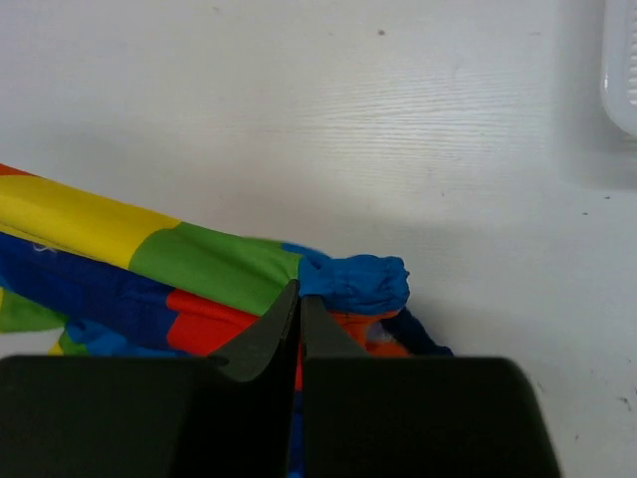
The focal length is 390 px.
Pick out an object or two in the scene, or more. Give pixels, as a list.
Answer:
- bunched blue waistband [353, 282]

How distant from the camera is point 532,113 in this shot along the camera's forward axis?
371 millimetres

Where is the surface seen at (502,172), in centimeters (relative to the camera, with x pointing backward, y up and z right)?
(-38.4, 7.3, 18.4)

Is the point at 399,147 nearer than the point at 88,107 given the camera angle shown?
Yes

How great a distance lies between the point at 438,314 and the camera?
413 millimetres

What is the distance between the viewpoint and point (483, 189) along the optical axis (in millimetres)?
390

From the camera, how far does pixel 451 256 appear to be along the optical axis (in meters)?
0.405

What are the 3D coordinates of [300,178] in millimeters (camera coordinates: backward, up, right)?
(-454, 79, -19)

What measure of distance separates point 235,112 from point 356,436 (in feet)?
1.613

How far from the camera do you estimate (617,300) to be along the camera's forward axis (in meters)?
0.357

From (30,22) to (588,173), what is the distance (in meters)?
0.766

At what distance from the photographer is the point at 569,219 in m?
0.366

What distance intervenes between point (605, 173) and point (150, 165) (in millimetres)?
516

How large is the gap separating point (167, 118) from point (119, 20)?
0.160 meters

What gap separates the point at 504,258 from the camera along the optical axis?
0.388 meters

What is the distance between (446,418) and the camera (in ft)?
0.102

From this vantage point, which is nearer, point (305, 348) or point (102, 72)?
point (305, 348)

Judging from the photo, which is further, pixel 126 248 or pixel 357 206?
pixel 357 206
